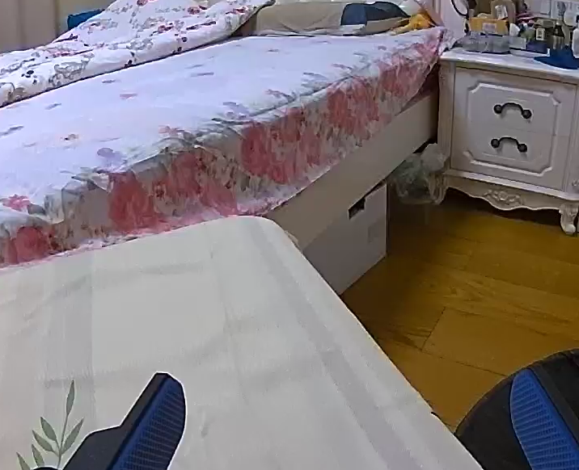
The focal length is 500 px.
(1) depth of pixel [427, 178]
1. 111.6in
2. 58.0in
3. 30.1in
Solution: 2
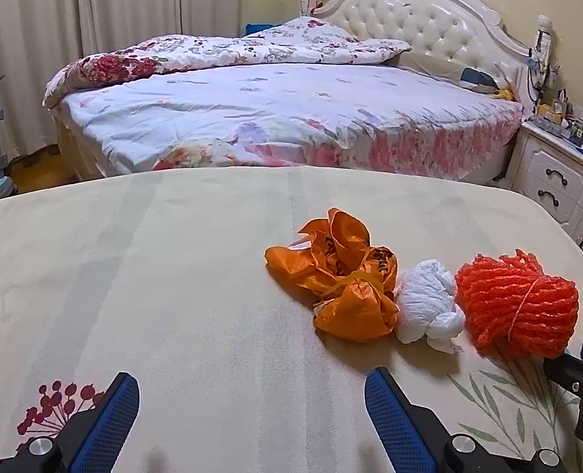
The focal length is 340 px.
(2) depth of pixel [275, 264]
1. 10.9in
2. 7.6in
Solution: 2
